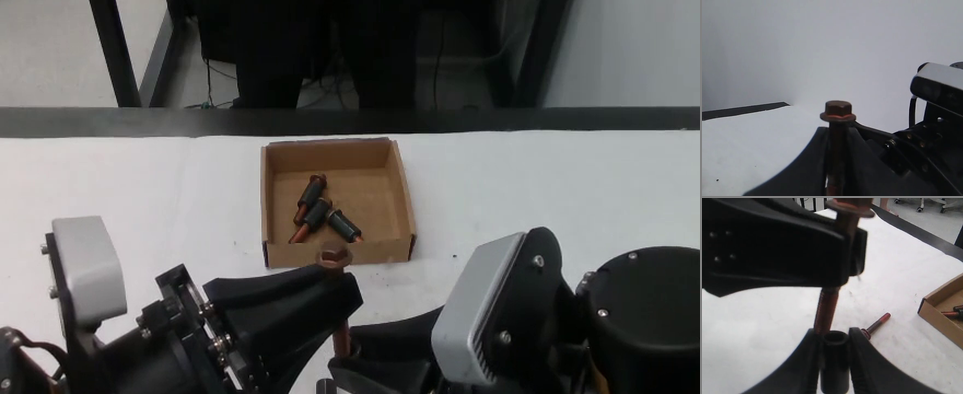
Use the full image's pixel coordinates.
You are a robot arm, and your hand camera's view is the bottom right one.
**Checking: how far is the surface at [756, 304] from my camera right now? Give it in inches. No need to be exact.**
15 in

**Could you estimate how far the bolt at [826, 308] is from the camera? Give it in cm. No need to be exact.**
10 cm

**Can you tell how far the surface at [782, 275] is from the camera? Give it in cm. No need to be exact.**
9 cm

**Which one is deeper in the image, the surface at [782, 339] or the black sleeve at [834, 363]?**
the surface at [782, 339]

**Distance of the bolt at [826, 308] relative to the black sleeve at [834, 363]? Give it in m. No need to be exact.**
0.03 m

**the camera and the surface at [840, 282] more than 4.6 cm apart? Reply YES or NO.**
YES

